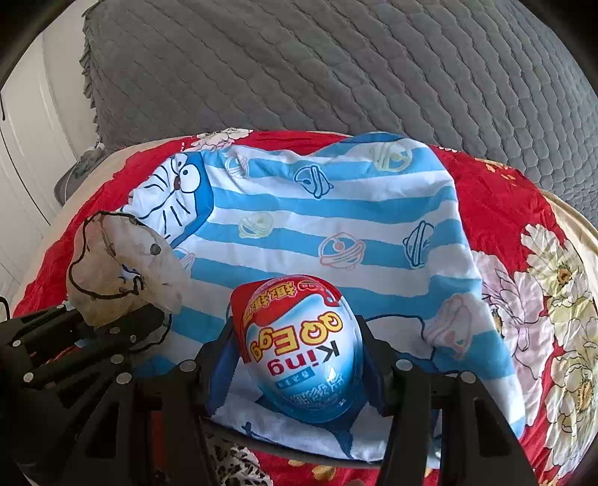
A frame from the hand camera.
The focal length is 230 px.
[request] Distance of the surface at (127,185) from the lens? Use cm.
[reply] 28.3cm
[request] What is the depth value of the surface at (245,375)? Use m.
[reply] 0.131m
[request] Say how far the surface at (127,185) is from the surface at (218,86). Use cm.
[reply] 26.4cm
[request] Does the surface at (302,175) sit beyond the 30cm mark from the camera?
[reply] no
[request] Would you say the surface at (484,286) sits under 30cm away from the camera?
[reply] yes
